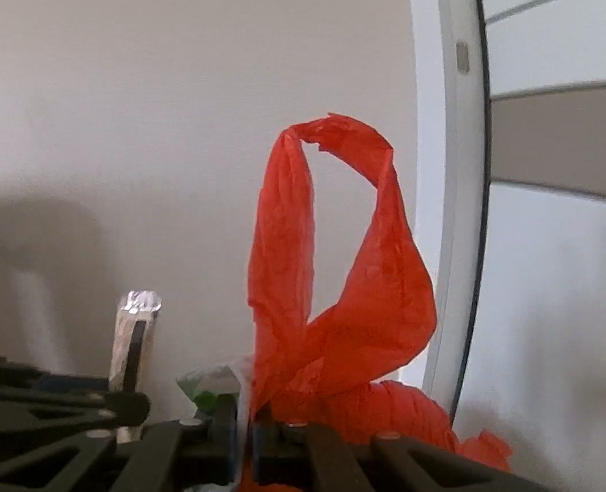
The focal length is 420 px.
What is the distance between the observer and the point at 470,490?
0.064 metres

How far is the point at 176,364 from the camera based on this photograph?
2.024 feet

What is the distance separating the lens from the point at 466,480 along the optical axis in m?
0.073

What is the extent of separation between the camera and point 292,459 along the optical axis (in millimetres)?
89

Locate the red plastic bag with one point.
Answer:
(333, 310)

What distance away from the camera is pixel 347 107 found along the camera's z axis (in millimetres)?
597
